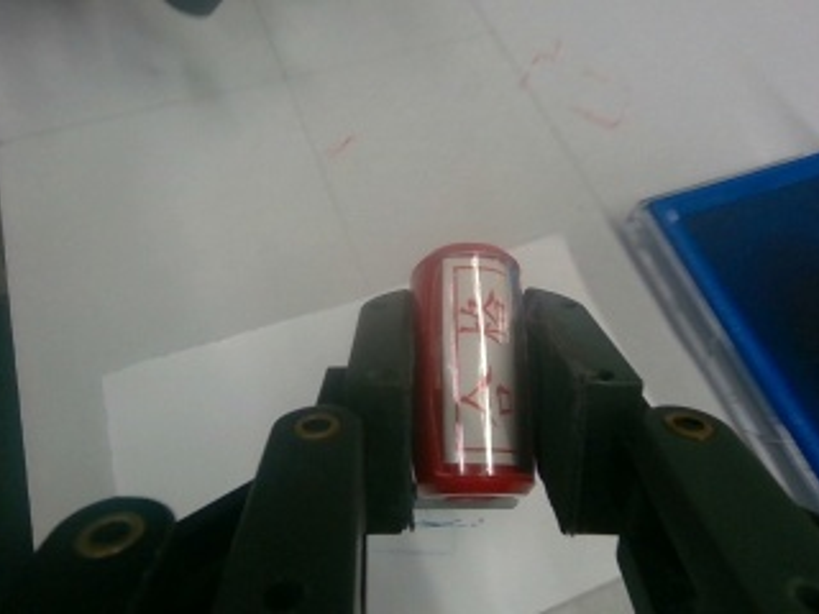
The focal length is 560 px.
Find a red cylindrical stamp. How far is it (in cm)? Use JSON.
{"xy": [474, 451], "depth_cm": 8.4}
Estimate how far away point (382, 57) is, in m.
0.229
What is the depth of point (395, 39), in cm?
23.3
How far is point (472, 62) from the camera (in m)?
0.231
